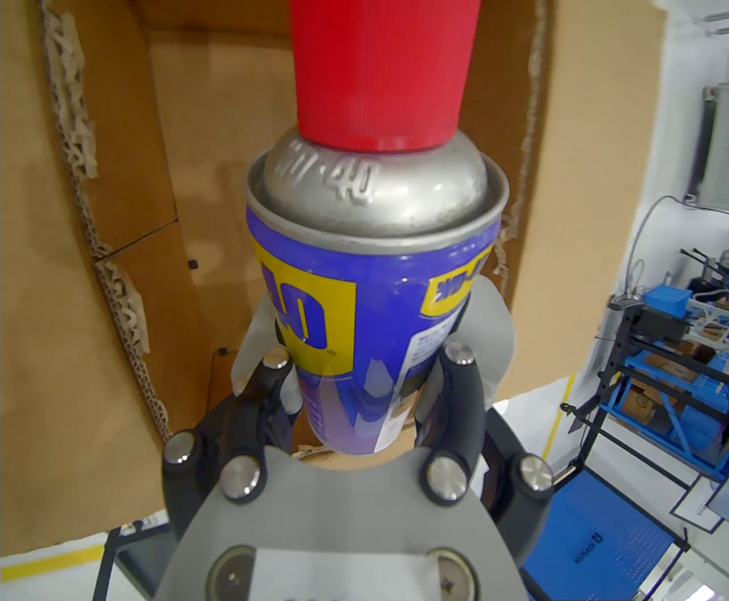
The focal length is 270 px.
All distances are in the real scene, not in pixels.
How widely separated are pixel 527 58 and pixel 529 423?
2442 mm

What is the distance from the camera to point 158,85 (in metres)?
0.20

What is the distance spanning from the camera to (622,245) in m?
0.21

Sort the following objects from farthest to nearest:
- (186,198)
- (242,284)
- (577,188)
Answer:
1. (242,284)
2. (186,198)
3. (577,188)

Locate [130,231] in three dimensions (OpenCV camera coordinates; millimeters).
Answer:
(-112, -29, 131)

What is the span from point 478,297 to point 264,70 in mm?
255

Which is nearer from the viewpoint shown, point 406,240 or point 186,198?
point 406,240

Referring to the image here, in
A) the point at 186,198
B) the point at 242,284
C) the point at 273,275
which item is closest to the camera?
the point at 273,275

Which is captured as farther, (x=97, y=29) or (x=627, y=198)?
(x=627, y=198)

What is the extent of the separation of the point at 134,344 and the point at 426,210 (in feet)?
0.45

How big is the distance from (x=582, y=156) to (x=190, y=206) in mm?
303

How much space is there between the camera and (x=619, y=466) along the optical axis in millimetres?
2339

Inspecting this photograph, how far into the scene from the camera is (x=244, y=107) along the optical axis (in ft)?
0.73

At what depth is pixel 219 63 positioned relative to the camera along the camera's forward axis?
20.6 cm

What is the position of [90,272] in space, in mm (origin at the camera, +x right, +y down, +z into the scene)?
(-103, -7, 101)

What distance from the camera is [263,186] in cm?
6.5

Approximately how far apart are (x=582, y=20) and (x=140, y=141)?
27.4 cm

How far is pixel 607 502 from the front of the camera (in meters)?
2.24

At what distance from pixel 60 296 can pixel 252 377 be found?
0.276ft

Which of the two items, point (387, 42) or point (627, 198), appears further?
point (627, 198)

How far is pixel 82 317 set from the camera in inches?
4.01

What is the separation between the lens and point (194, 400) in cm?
19.1

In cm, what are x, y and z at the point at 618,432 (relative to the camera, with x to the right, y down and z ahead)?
(251.2, 135.3, 235.1)
